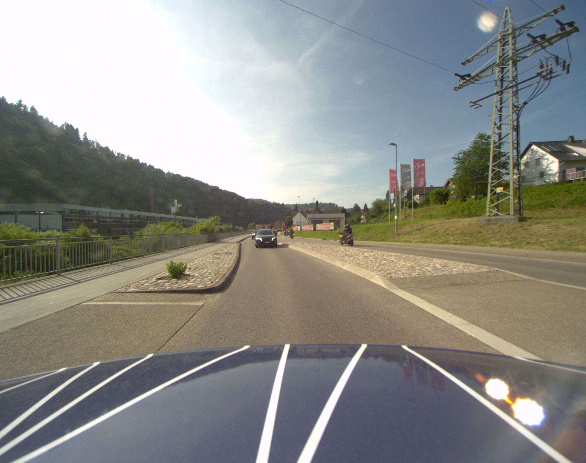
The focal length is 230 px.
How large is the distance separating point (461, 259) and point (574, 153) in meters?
54.4

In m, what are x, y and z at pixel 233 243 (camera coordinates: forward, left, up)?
(25.54, 6.75, -1.40)

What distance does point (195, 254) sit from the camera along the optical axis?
14.9m

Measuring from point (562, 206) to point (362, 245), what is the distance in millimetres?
27527

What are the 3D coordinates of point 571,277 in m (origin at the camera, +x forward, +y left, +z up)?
(6.30, -7.46, -1.22)

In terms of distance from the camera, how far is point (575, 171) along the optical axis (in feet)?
133

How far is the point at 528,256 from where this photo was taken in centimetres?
943

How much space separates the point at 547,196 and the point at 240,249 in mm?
40258

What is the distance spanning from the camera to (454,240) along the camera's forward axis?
15.0 metres

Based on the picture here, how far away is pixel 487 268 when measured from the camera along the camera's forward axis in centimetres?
760

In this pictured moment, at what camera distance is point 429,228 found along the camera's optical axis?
721 inches

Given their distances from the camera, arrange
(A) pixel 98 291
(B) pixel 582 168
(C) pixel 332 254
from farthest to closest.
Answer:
1. (B) pixel 582 168
2. (C) pixel 332 254
3. (A) pixel 98 291

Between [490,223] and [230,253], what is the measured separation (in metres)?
16.7

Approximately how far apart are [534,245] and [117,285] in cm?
1754

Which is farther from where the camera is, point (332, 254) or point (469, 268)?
point (332, 254)

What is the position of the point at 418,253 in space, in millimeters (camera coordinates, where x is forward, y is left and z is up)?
(12134, -6564, -1173)

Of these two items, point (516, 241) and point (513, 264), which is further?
point (516, 241)

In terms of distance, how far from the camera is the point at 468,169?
4791 cm

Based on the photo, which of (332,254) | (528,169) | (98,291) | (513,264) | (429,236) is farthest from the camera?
(528,169)

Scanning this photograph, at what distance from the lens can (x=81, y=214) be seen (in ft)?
221

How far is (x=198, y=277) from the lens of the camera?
24.9 ft

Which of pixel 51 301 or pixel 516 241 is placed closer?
pixel 51 301

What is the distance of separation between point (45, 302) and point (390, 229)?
2260 cm
